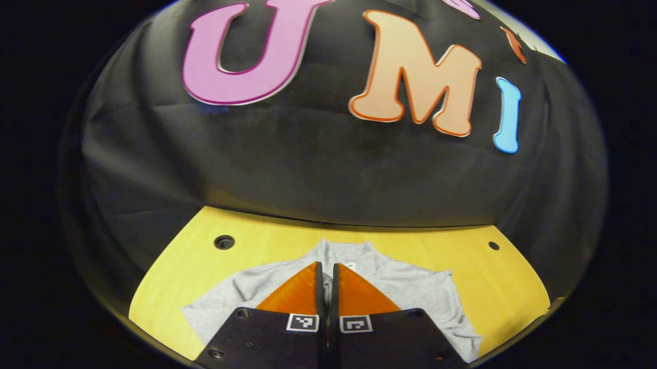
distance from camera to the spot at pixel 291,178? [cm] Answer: 40.2 cm
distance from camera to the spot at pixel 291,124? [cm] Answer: 33.4 cm
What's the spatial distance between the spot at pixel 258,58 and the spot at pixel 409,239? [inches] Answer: 24.0 in
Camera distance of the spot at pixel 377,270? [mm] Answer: 351 mm
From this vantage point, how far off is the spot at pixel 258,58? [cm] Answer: 25.1 cm
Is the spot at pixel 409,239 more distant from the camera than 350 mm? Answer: Yes
